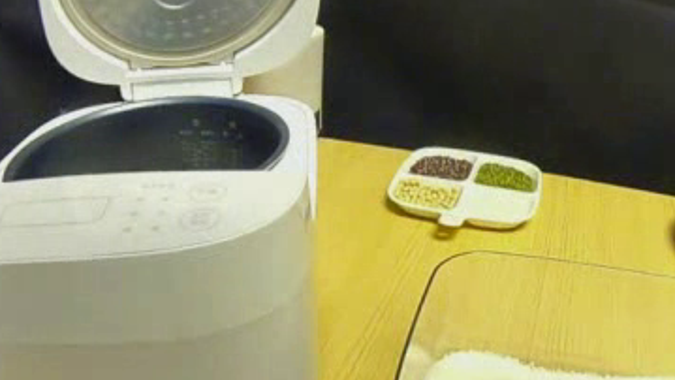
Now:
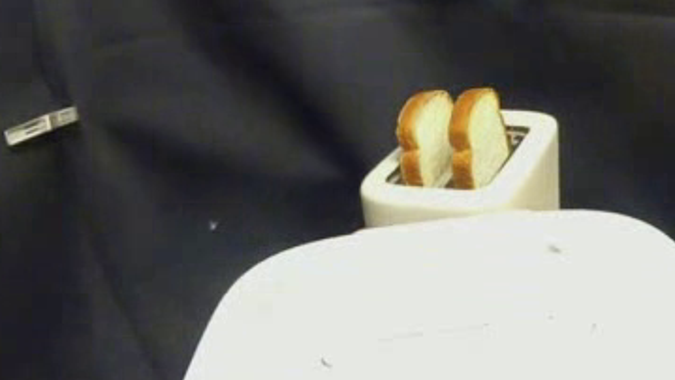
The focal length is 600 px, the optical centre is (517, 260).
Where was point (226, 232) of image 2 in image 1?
hidden
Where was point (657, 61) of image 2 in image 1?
out of view
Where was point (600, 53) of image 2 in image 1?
out of view
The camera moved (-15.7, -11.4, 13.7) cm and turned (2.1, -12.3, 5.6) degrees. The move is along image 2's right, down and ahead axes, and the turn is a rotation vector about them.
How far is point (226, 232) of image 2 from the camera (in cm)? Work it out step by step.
Match in image 1: hidden, so can't triangulate
Depth ≈ 73.2 cm
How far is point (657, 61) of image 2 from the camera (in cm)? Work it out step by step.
Match in image 1: out of view, so can't triangulate
Depth ≈ 55.9 cm
